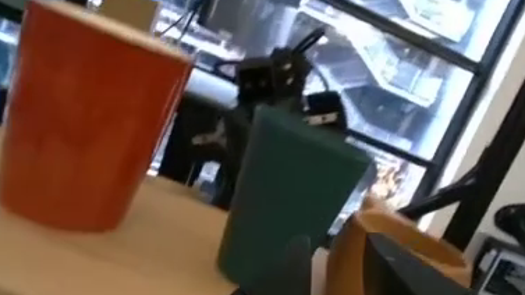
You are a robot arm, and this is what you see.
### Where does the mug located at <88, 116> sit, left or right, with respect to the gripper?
The side of the gripper that the mug located at <88, 116> is on is the left.

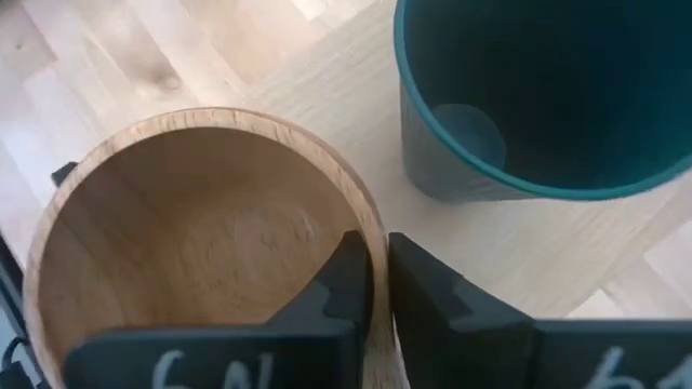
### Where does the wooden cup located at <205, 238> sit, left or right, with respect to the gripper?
The side of the gripper that the wooden cup located at <205, 238> is on is the left.

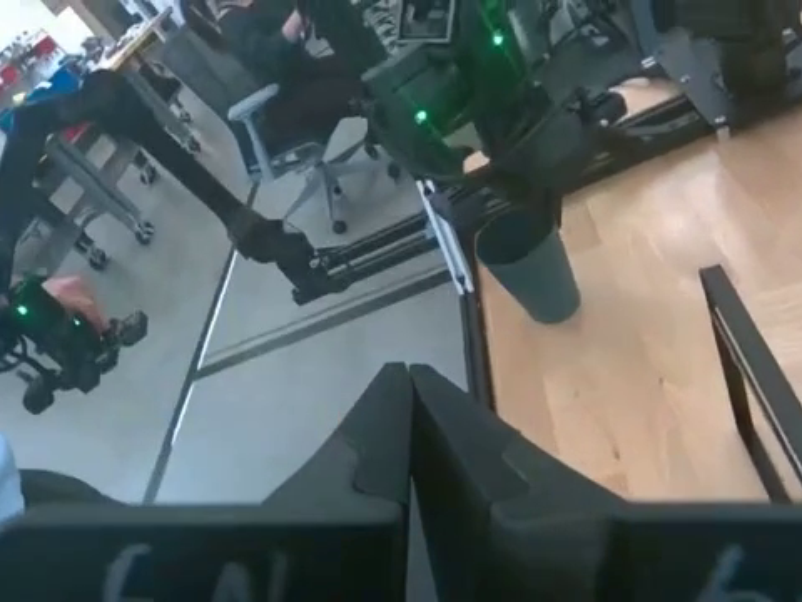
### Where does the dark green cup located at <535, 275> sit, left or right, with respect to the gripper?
The side of the gripper that the dark green cup located at <535, 275> is on is the right.

